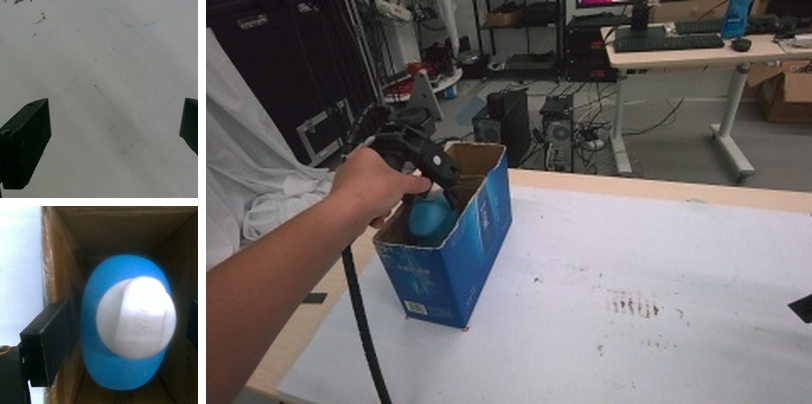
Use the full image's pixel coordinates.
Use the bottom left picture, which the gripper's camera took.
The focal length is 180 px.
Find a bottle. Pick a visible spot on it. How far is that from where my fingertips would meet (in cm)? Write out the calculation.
Where the fingertips would meet: pixel (127, 317), depth ~ 11.4 cm
Bottle: pixel (119, 370), depth ~ 8.3 cm
Ahead = object depth - fingertip depth = 8.3 - 11.4 = -3.1 cm
Right of the fingertips ~ -0.6 cm
Down from the fingertips ~ 2.3 cm
Total distance = sqrt(ahead**2 + right**2 + down**2) = sqrt((-3.1)**2 + (-0.6)**2 + 2.3**2) = 3.9 cm
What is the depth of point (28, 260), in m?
0.265
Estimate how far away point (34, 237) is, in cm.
26.3
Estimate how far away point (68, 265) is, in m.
0.138
